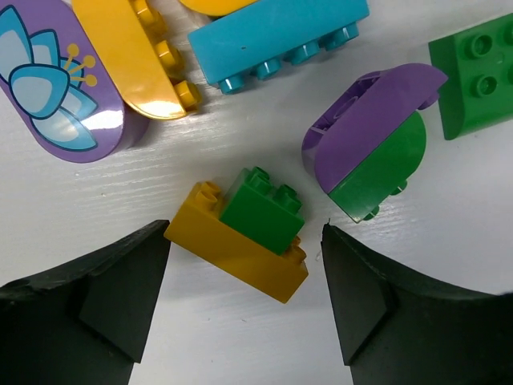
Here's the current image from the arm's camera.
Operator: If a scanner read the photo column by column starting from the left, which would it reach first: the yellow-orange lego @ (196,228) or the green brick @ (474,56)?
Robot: The yellow-orange lego
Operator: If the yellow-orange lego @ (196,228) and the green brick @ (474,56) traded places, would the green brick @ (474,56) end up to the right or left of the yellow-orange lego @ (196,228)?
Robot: Left
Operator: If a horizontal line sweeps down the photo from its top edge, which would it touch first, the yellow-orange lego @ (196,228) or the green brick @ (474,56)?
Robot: The green brick
